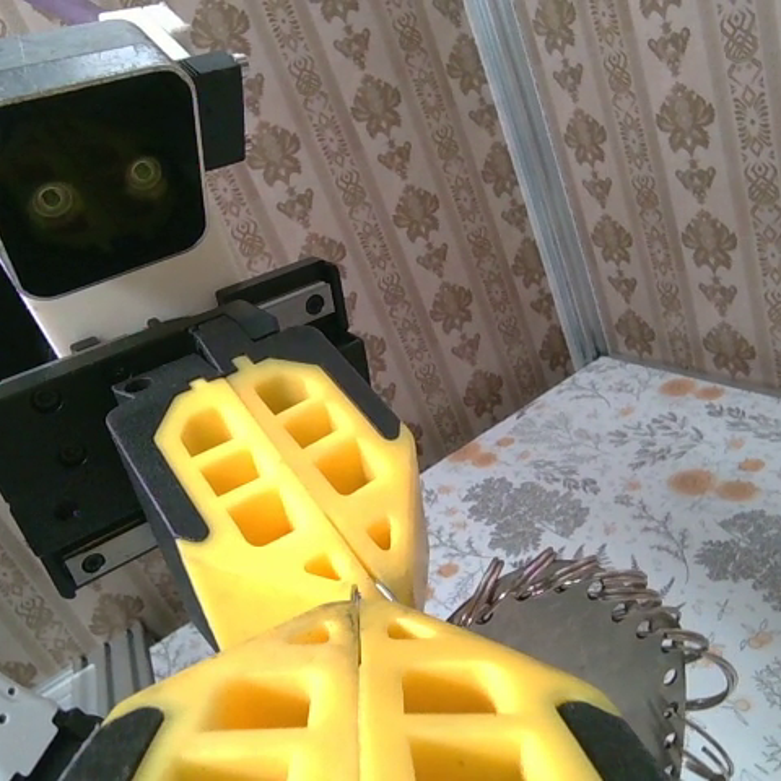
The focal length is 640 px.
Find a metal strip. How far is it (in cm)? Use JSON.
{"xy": [495, 23], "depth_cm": 76.5}
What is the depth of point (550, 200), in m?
0.854
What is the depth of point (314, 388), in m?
0.138
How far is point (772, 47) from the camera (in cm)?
54.1
